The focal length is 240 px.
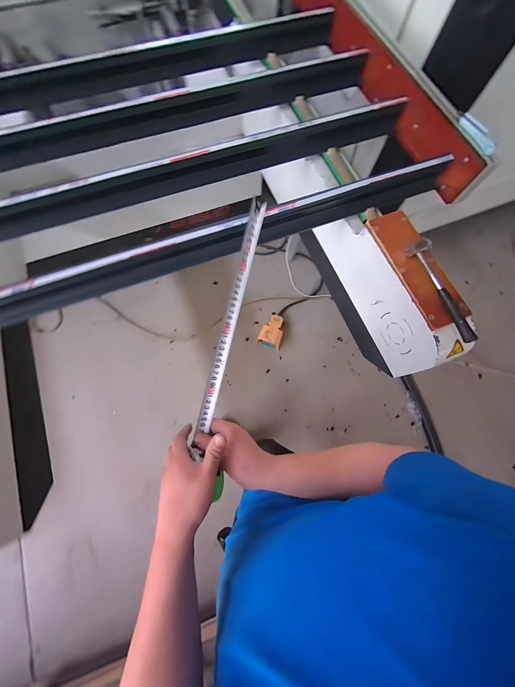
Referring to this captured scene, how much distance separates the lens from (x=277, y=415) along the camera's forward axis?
1.46 meters

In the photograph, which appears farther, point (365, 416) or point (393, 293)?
point (365, 416)

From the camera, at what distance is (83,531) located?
123.6cm

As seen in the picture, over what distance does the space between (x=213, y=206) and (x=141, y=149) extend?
0.47 m

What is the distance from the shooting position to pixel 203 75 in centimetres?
106.8

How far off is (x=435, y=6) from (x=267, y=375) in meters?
1.54

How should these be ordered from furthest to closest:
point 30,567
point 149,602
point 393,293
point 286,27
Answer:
point 30,567, point 286,27, point 393,293, point 149,602

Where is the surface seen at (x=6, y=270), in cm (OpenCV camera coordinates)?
(-82.8, -24.1, 80.1)

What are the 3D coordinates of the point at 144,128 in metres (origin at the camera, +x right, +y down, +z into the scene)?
(-0.463, -0.877, 0.992)

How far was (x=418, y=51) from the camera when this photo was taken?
854 millimetres

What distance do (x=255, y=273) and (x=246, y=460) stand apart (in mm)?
1473

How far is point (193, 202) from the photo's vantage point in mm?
1492

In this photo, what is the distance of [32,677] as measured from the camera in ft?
3.49

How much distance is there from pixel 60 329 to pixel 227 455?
174.5cm

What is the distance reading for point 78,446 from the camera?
4.367 feet

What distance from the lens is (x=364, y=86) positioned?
0.84 metres

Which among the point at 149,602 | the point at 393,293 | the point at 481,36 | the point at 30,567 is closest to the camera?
the point at 149,602

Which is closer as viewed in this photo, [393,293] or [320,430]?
[393,293]

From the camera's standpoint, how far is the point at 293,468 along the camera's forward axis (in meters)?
0.38

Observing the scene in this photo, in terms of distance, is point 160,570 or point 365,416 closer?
point 160,570

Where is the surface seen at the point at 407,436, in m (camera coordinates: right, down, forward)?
(0.880, 0.546, 1.430)

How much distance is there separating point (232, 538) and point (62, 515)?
1349mm

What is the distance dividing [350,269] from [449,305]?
293mm
